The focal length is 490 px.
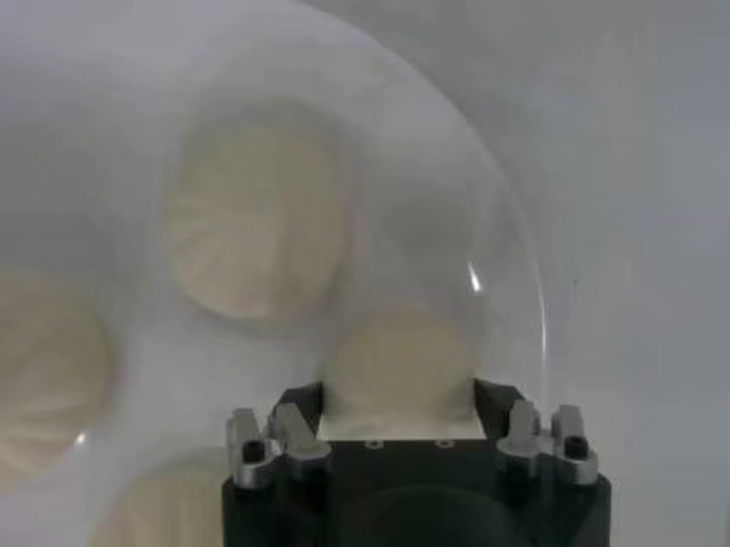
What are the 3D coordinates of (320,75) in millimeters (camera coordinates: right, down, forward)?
(-19, -83, 208)

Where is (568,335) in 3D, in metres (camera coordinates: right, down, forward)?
(0.115, 0.035, 0.273)

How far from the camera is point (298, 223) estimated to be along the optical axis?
221 mm

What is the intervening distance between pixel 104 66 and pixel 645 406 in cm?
33.0

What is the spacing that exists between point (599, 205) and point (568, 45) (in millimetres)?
90

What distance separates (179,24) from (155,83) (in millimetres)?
24

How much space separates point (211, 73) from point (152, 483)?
0.173 m

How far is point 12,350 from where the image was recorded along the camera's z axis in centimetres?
18.7

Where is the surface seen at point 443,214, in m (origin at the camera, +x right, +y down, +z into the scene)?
(0.037, -0.027, 0.230)

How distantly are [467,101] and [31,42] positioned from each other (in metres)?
0.187

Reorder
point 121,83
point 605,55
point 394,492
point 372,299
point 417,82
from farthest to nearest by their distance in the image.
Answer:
point 605,55
point 372,299
point 417,82
point 121,83
point 394,492

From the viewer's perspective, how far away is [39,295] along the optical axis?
7.56 inches

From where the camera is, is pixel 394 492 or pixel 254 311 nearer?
pixel 394 492

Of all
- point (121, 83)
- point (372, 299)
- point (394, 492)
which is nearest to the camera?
point (394, 492)

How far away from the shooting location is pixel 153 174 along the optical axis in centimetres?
20.3

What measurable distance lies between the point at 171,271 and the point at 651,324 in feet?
0.889

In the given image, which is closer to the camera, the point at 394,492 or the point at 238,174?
the point at 394,492

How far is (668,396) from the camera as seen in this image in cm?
29.8

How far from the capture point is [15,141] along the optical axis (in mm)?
183

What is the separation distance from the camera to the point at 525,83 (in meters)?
0.261

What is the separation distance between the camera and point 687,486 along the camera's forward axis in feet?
1.009

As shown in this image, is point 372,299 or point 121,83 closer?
point 121,83

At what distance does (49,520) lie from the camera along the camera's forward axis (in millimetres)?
200
